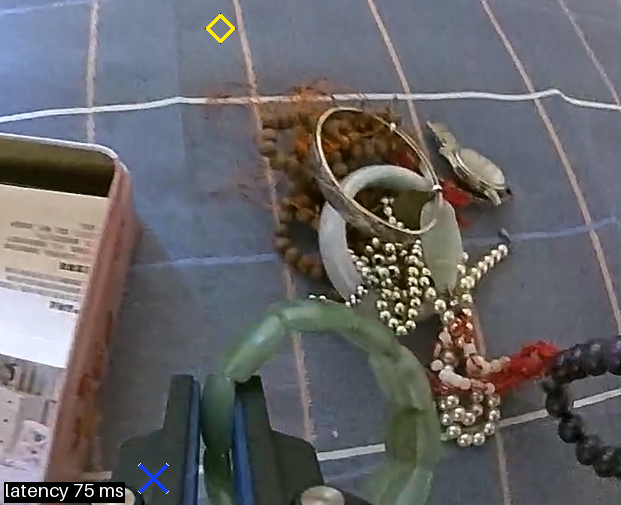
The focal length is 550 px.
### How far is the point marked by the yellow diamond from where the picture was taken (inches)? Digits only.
12.0

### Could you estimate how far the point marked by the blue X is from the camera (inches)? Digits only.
3.3

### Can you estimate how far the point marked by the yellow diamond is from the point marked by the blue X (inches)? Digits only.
11.1

